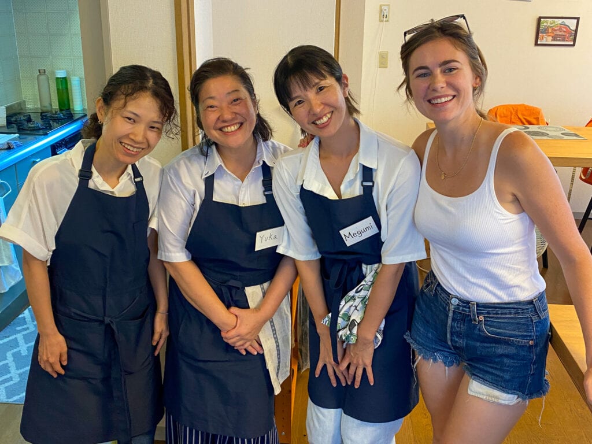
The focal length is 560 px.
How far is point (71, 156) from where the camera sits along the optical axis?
1475 millimetres

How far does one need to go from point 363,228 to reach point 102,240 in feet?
2.28

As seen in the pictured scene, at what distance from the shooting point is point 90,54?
6.06 feet

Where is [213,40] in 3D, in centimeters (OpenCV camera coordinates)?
(-33, -73, 228)

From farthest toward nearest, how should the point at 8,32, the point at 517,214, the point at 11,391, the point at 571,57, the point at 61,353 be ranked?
1. the point at 571,57
2. the point at 8,32
3. the point at 11,391
4. the point at 61,353
5. the point at 517,214

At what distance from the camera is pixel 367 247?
153 cm

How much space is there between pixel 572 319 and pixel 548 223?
1.10ft

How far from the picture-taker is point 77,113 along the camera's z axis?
3918 millimetres

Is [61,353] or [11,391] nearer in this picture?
[61,353]

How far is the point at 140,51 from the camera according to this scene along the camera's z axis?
178cm

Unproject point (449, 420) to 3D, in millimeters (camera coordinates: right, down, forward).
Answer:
(394, 508, 1448)

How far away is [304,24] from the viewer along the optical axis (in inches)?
93.7

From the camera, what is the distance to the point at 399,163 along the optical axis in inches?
57.9

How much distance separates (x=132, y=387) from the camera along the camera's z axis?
1657 mm

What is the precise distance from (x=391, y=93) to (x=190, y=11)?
337 centimetres

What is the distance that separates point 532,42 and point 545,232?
4035mm

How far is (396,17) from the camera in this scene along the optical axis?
470 cm

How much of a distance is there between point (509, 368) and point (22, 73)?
3.80 meters

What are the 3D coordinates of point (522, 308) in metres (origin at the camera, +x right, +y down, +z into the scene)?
(0.54, 0.21, 1.34)

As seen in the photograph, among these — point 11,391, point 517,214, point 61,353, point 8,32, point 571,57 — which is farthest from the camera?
point 571,57

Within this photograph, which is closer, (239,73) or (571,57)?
(239,73)

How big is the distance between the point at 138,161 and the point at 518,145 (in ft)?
3.25
